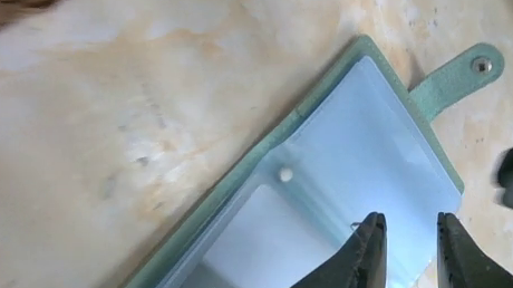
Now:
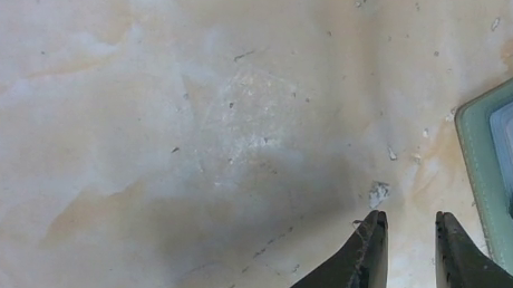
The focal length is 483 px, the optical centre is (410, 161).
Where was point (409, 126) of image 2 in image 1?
out of view
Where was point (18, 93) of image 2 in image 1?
out of view
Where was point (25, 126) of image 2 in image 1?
out of view
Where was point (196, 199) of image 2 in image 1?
out of view
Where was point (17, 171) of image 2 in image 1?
out of view
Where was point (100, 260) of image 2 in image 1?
out of view
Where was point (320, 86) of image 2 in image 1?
out of view
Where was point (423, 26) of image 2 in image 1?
out of view
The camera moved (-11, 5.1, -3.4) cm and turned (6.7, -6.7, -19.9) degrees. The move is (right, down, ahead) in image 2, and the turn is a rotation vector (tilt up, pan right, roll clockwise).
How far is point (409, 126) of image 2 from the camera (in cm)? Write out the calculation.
Match in image 1: out of view, so can't triangulate
Estimated depth ~ 16.8 cm
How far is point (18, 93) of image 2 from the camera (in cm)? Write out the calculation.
Match in image 1: out of view, so can't triangulate
Estimated depth ~ 9.9 cm
